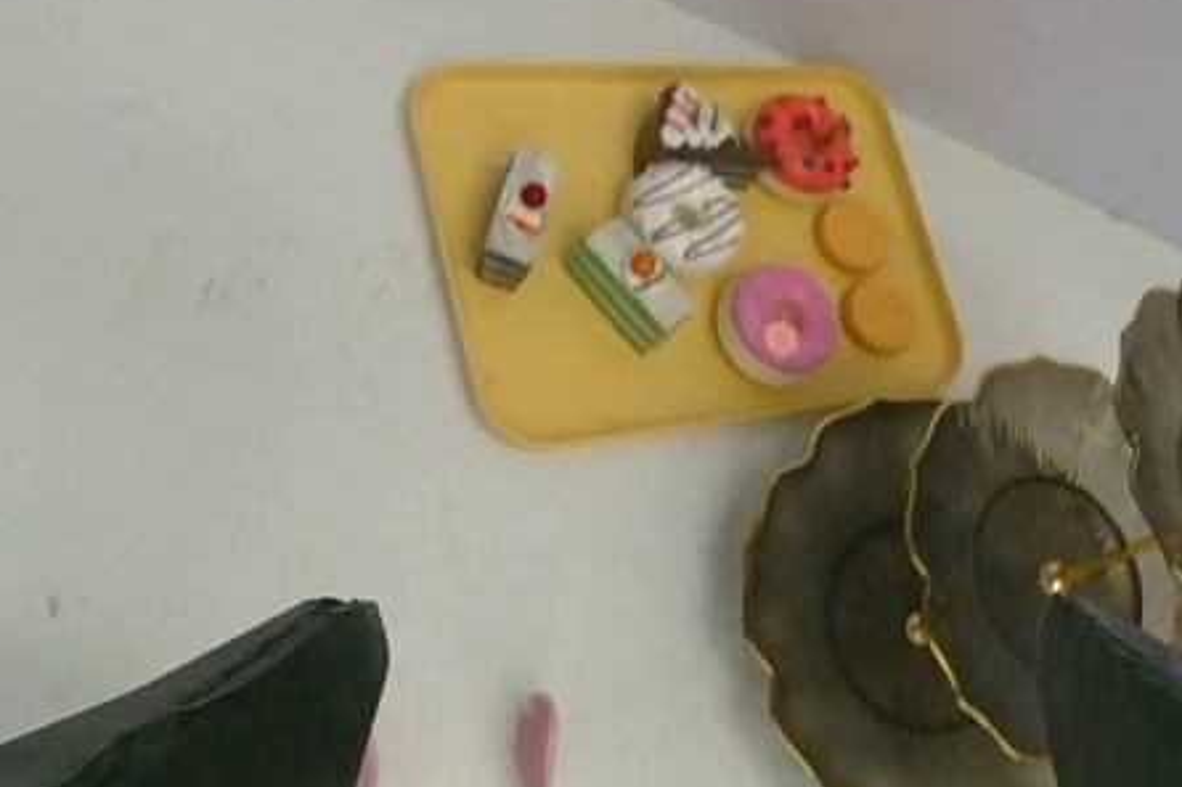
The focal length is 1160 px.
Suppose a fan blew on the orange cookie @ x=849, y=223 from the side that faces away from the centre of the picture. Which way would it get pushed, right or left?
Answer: left
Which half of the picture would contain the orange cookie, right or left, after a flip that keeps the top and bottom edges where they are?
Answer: left
